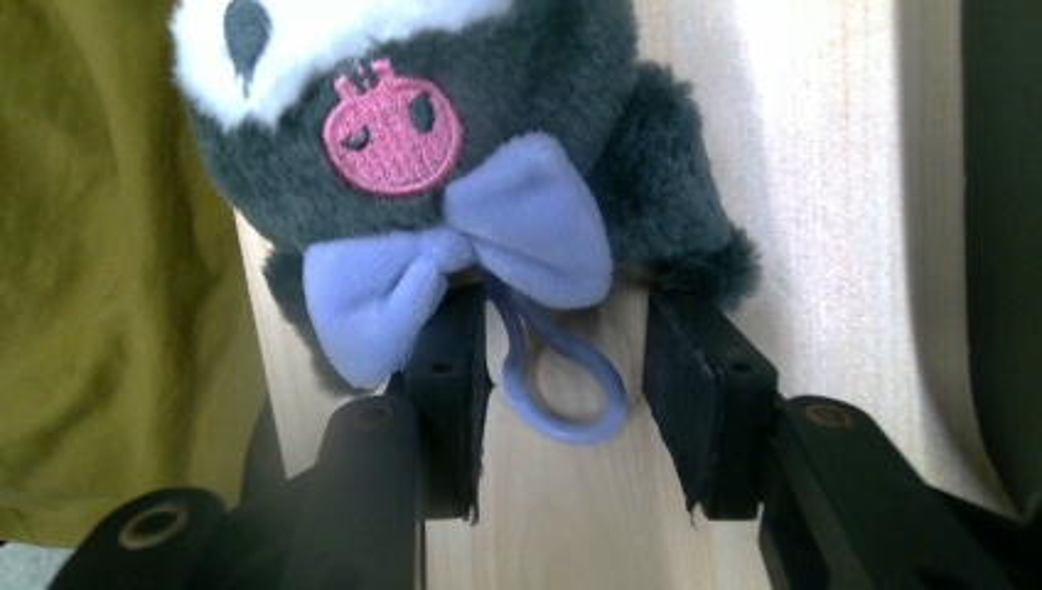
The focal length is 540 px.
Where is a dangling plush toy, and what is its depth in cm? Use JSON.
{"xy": [443, 138], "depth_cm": 7.7}
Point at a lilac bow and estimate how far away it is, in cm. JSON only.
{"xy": [522, 227], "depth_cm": 8.4}
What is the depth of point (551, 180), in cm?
8.1
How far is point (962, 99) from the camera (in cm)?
9.0
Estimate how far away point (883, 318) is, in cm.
10.1
